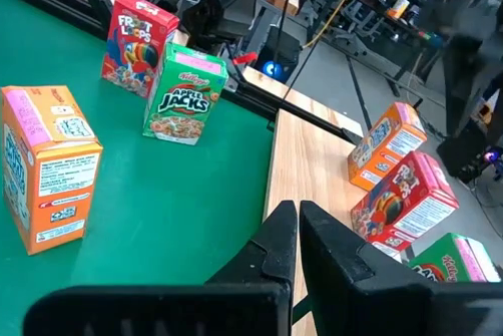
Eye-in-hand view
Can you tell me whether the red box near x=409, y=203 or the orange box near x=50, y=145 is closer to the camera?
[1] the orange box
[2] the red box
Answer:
1
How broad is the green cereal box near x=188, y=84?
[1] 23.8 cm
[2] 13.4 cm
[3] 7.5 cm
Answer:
3
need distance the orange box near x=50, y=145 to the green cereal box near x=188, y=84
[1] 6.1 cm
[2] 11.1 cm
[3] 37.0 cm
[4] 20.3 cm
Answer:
4
